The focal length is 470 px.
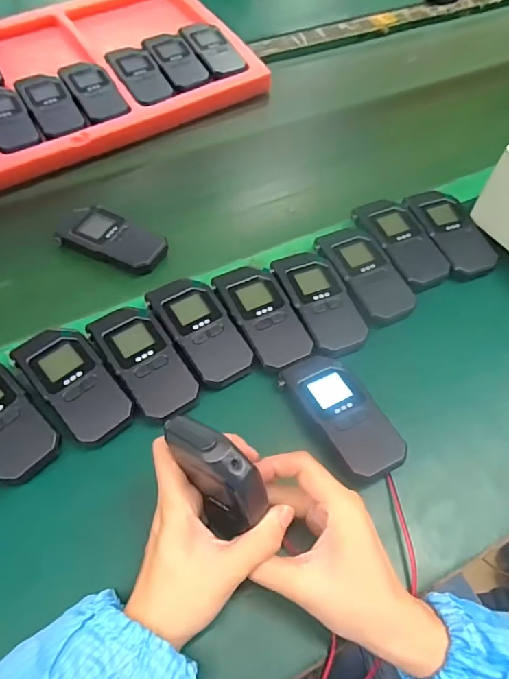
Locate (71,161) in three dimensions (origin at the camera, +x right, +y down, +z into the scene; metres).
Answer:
(-0.227, -0.221, 0.583)

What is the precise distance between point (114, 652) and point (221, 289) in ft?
0.984

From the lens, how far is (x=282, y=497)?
1.073 ft

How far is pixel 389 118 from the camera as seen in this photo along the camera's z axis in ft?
3.474

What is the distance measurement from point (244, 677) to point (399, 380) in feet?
0.848

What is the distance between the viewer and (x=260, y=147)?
106.3cm

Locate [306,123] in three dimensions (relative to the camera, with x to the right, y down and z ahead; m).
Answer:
(0.120, -0.494, 1.072)

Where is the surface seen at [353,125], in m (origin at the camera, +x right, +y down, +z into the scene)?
(0.227, -0.489, 1.075)

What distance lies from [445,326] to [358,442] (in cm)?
17.1

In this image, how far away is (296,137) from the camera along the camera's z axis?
1096 mm

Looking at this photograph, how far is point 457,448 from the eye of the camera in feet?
1.314

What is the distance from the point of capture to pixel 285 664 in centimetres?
31.9

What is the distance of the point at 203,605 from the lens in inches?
11.27

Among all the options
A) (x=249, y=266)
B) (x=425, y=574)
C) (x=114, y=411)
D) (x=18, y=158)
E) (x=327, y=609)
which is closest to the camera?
(x=327, y=609)

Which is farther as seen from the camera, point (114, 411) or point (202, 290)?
point (202, 290)

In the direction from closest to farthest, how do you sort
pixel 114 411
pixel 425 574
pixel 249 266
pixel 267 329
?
pixel 425 574, pixel 114 411, pixel 267 329, pixel 249 266

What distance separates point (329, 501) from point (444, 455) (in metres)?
0.147

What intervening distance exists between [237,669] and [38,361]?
0.283 m

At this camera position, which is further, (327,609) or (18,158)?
(18,158)

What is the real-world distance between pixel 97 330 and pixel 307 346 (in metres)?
0.193

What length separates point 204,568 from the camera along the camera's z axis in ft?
0.947

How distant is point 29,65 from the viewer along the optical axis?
63.0cm

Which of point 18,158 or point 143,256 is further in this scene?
point 18,158
